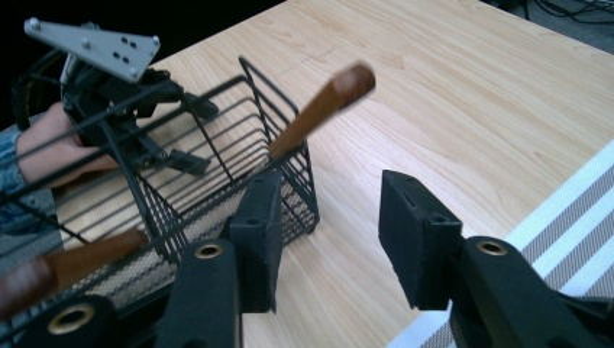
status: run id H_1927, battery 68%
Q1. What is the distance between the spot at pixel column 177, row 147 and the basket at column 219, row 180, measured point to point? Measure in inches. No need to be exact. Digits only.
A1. 3

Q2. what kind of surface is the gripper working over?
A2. light wood-grain tabletop

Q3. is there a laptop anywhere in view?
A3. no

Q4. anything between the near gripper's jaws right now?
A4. No, the jaws are open and not holding anything.

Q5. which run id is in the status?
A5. H_1927

